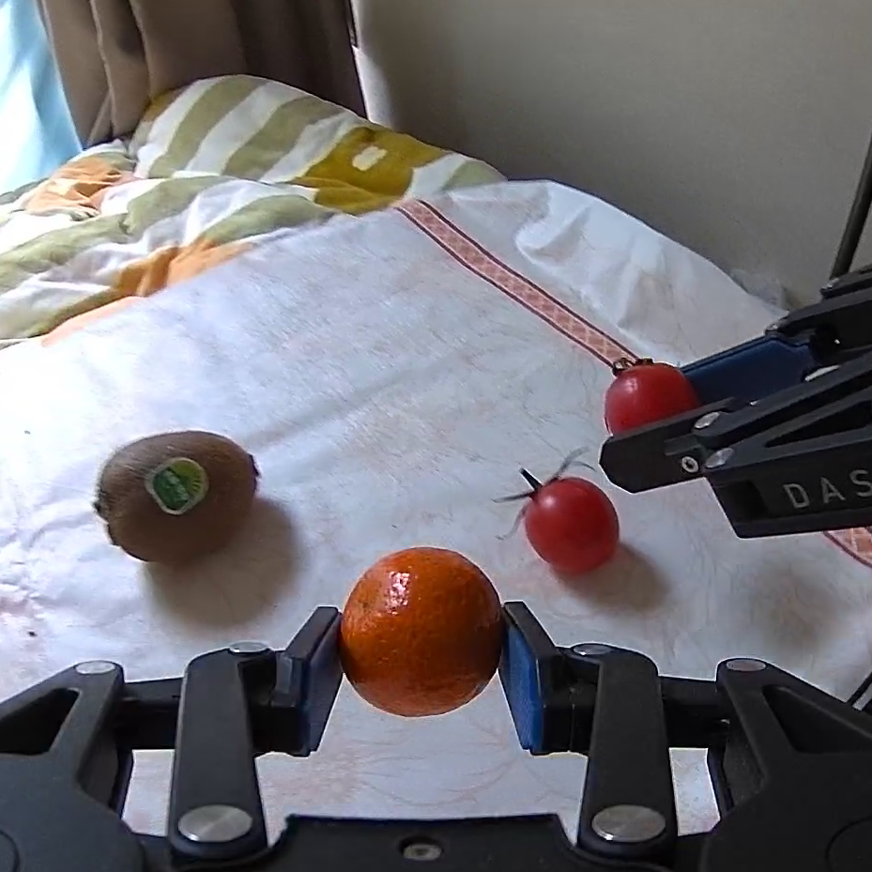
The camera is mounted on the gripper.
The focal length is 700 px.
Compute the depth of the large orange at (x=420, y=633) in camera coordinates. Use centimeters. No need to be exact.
13 centimeters.

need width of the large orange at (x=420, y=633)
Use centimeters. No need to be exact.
3 centimeters.

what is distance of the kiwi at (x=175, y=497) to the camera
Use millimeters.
239 millimeters.

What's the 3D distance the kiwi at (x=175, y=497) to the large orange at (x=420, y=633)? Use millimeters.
142 millimeters.

